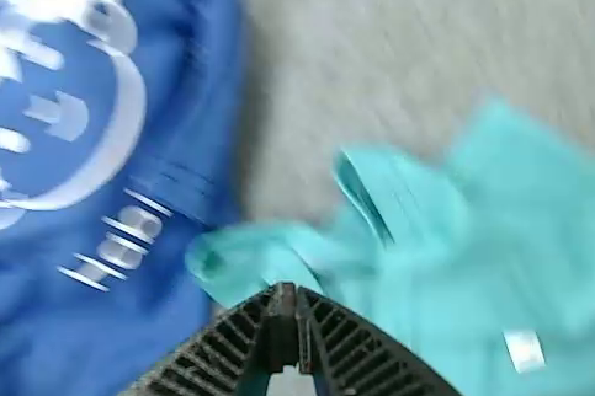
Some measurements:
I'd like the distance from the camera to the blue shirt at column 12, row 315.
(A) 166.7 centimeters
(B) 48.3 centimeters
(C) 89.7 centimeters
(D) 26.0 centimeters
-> (D) 26.0 centimeters
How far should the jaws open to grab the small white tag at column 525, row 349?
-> 1.6 centimeters.
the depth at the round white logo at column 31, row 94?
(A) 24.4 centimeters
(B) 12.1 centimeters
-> (A) 24.4 centimeters
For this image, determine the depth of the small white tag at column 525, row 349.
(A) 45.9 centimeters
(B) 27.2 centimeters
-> (B) 27.2 centimeters
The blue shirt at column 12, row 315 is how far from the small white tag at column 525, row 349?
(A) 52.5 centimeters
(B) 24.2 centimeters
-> (B) 24.2 centimeters
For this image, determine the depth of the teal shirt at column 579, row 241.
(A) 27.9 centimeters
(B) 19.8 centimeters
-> (A) 27.9 centimeters
